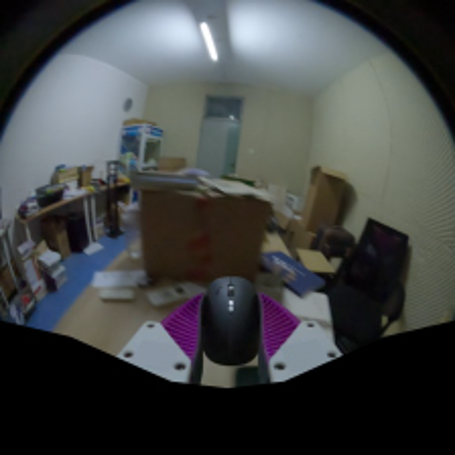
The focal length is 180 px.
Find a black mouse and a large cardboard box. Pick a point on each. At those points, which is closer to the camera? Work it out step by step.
Black mouse: pixel (230, 315), depth ~ 12.1 cm
Large cardboard box: pixel (191, 236), depth ~ 53.7 cm
Compare the depths: 12.1 < 53.7
Answer: black mouse
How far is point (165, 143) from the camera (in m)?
3.493
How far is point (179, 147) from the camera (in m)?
3.508
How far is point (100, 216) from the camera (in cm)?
234.1
